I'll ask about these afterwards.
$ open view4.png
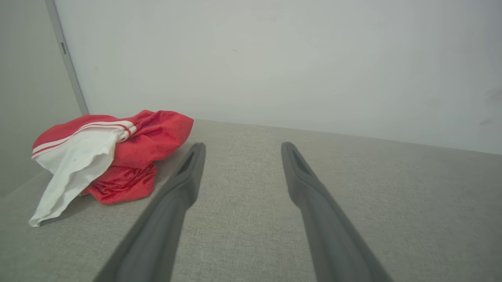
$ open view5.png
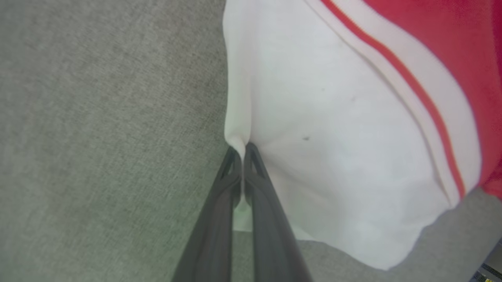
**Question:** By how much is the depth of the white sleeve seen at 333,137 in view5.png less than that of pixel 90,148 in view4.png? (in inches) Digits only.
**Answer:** 5.8

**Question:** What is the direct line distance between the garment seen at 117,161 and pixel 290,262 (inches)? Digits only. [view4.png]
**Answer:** 9.2

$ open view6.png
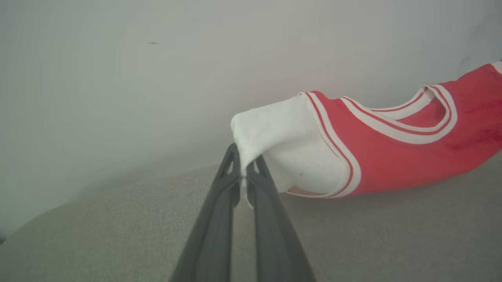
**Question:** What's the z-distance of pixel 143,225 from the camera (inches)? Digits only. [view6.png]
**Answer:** 9.5

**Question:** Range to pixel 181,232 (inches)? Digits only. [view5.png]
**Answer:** 3.8

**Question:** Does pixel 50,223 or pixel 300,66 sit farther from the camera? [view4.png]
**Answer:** pixel 300,66

